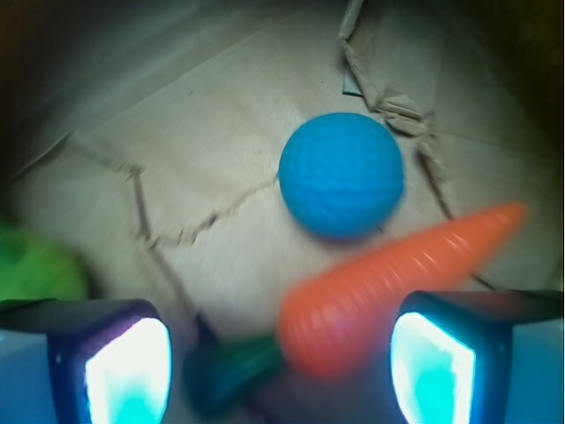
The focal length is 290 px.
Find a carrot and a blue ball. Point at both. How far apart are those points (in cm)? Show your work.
Carrot: pixel (397, 284), depth ~ 8.9 cm
Blue ball: pixel (342, 173), depth ~ 8.7 cm
Gap in the image plane ~ 3.9 cm
Depth gap = 8.9 - 8.7 = 0.2 cm
Total distance = sqrt(gap in the image plane**2 + depth gap**2) = sqrt(3.9**2 + 0.2**2) = 3.9 cm
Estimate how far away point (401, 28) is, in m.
0.12
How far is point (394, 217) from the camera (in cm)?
11.0
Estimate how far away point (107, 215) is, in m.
0.12
